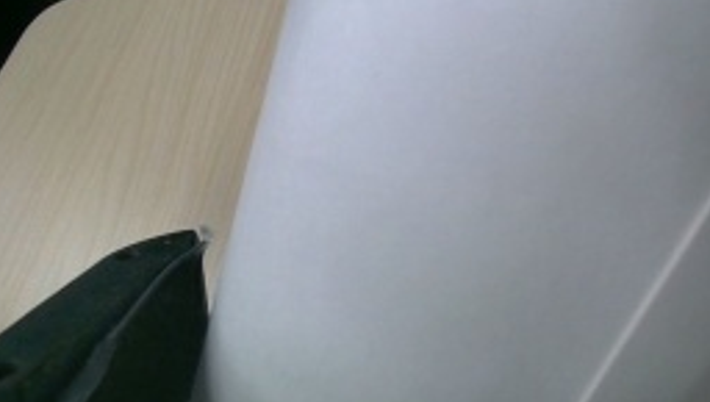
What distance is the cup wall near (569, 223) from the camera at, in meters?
Approximately 0.054 meters.
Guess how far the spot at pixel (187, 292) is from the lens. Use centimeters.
It's about 8.2 centimeters away.
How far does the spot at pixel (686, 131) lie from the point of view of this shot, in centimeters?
It's 4.9 centimeters away.
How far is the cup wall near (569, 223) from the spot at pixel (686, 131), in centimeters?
1.3 centimeters or so.
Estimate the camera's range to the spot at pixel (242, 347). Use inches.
Roughly 2.9 inches.
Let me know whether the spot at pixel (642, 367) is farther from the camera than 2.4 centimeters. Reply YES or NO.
YES.
